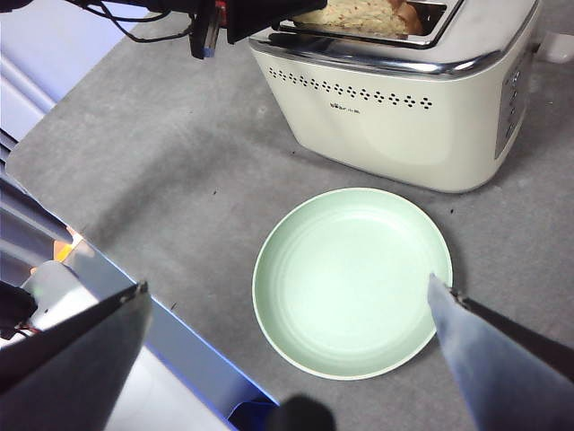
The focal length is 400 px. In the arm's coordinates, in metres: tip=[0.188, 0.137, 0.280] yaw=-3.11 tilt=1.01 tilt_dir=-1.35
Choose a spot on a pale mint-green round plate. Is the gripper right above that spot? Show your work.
Pale mint-green round plate: at (352, 281)
Spot straight below the gripper: (382, 419)
Error right in the picture ≈ -0.014 m
Error up in the picture ≈ 0.126 m
Picture right, in the arm's axes = (cos(yaw), sin(yaw)) = (cos(-3.11), sin(-3.11)) = (-1.000, -0.032)
Picture up, in the arm's axes = (-sin(yaw), cos(yaw)) = (0.032, -1.000)
Move = error right · picture right + error up · picture up = -0.014 · (-1.000, -0.032) + 0.126 · (0.032, -1.000) = (0.018, -0.126) m
Target = tip + move = (0.188, 0.137) + (0.018, -0.126) = (0.206, 0.011) m
Distance to move = √(0.018² + (-0.126)²) = 0.127 m
Lined up (within 0.02 m)? 0.127 ≥ 0.02, so no
